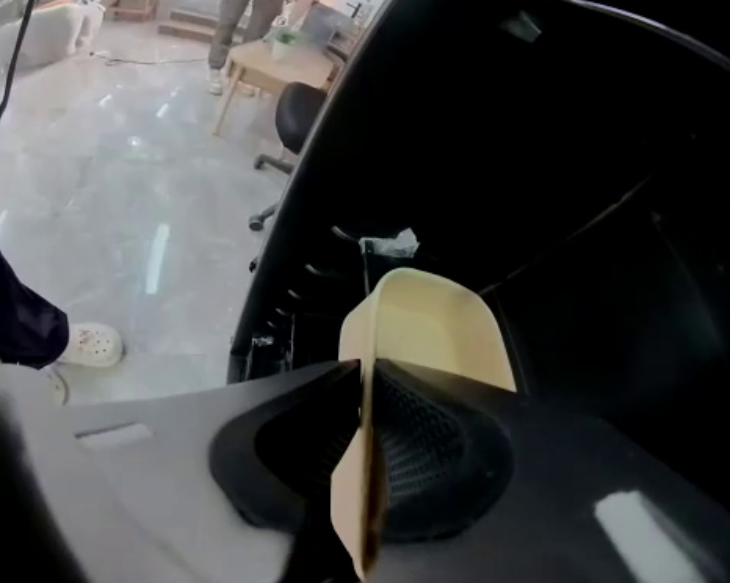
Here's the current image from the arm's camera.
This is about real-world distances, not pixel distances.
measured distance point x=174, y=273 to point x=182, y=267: 3.3 centimetres
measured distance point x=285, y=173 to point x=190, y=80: 107.2 centimetres
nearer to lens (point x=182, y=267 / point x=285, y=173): point x=182, y=267
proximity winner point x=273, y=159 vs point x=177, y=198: point x=177, y=198
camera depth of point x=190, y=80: 95.1 centimetres
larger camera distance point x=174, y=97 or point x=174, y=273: point x=174, y=97
